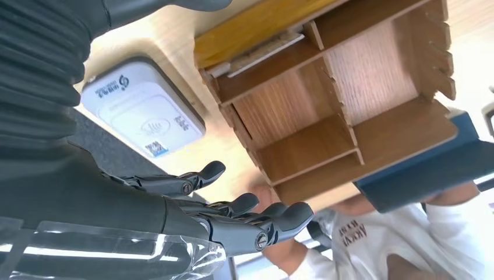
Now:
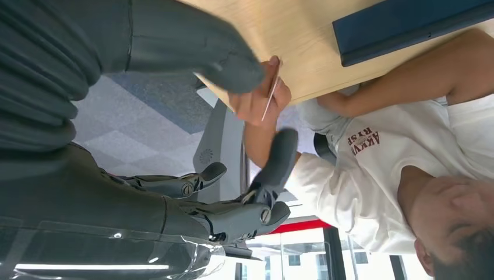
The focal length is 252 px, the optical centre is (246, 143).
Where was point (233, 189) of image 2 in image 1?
out of view
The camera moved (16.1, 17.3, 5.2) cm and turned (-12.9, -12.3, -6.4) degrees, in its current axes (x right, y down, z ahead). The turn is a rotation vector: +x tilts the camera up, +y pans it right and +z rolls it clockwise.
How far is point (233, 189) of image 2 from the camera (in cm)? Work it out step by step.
Match in image 1: out of view, so can't triangulate
Depth: about 127.5 cm
